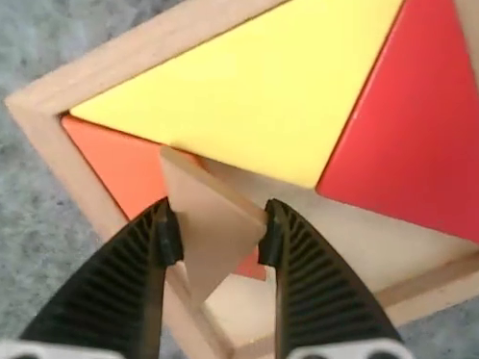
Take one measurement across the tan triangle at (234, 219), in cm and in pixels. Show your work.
True size ≈ 2.3 cm
Edges: (181, 231), (264, 213)
Size in pixels = √((264 − 181)² + (231 − 213)²) = 85 px
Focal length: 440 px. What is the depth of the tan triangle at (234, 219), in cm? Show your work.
Distance from the camera = focal length × true size / size in pixels = 440 × 2.3 / 85 = 11.9 cm
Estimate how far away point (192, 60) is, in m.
0.11
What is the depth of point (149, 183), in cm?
12.6
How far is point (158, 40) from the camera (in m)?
0.11
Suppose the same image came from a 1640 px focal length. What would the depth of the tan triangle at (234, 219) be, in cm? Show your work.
Distance from the camera = focal length × true size / size in pixels = 1640 × 2.3 / 85 = 44.4 cm
